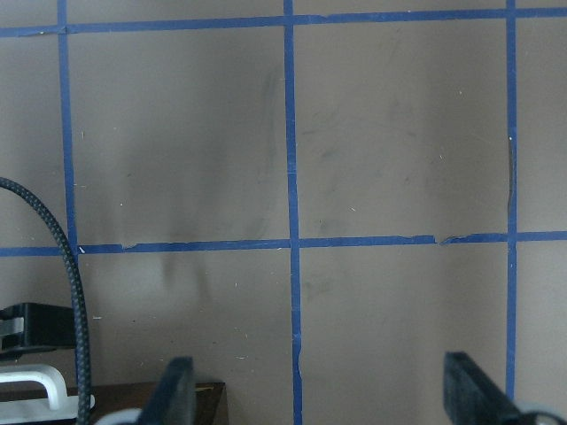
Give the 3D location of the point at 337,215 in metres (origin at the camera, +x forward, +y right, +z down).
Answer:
(0.447, 0.058, 0.002)

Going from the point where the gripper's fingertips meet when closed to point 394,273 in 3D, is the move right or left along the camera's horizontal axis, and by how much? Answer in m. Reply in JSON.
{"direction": "right", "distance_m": 0.108}

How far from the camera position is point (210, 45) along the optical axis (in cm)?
43.6

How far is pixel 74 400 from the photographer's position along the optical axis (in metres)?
0.339

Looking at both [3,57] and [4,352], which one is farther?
[3,57]

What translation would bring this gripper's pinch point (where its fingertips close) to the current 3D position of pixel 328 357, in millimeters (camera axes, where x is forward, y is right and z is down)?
(297, 36, 102)

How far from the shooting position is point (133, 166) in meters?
0.446

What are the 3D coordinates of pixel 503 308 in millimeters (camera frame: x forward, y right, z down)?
(452, 241, 104)

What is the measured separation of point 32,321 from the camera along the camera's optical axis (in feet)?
0.953

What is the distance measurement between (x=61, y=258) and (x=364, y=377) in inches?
14.21

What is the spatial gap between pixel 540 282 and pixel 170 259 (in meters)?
0.407

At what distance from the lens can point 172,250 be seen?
0.451m

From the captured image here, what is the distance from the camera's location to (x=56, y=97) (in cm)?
44.1

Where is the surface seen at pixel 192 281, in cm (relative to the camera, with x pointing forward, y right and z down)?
(45.3, -10.1, 7.4)

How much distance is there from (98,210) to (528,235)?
0.469 metres

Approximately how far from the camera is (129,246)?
0.451m

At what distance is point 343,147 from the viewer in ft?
1.451

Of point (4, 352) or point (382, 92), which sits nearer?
point (4, 352)

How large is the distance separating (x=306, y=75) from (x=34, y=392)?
0.462 m

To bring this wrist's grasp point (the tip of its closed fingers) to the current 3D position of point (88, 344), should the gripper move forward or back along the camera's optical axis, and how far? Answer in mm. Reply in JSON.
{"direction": "forward", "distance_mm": 170}

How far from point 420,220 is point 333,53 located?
201 millimetres

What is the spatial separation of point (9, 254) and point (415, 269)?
0.447 metres

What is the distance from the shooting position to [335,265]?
1.479ft

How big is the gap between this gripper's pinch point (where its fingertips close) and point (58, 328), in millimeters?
238
